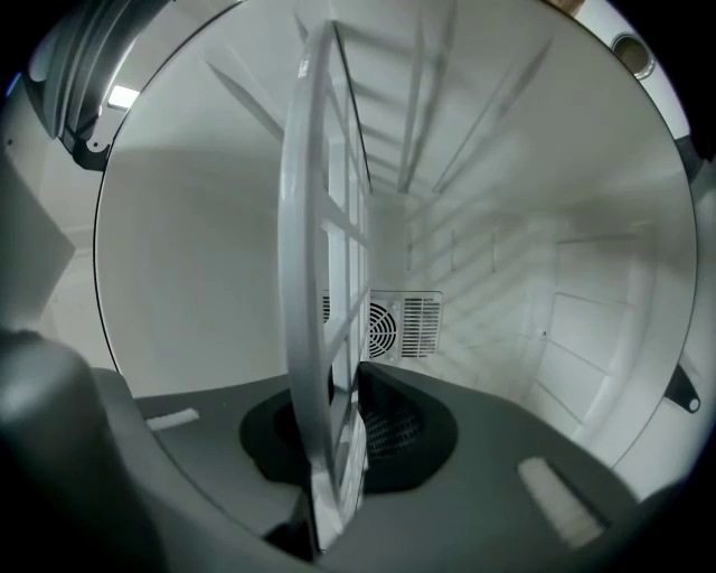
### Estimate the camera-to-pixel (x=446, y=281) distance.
214 mm

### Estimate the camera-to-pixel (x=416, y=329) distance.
226 mm

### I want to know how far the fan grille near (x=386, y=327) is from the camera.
229 mm

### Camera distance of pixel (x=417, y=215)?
206 mm

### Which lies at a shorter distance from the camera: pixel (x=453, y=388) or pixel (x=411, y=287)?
Pixel (x=453, y=388)

